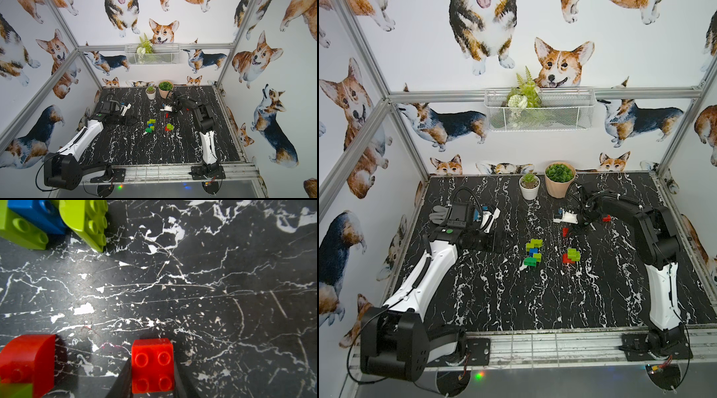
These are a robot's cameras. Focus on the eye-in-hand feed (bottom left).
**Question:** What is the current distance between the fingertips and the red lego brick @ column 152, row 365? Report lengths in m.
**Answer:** 0.014

